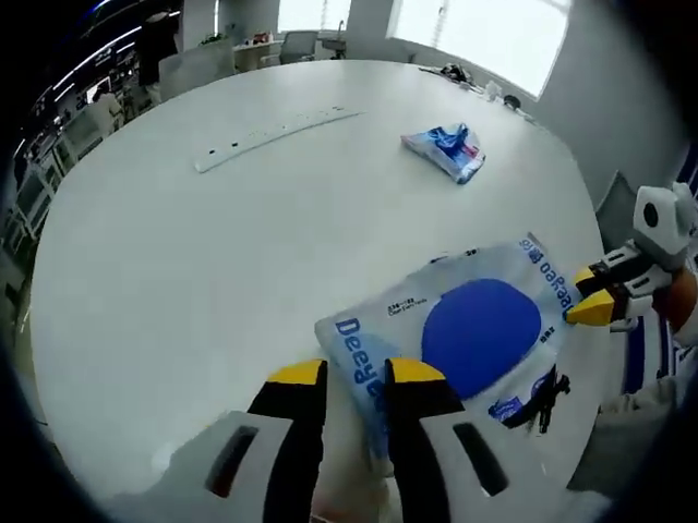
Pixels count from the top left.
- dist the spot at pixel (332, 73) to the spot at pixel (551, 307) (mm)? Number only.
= 773
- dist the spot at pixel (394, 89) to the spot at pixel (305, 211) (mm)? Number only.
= 530
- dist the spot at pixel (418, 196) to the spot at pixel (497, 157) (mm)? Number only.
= 276
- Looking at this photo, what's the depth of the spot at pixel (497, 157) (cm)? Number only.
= 35.3
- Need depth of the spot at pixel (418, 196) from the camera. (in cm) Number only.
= 23.3
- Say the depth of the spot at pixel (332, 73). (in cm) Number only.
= 53.7
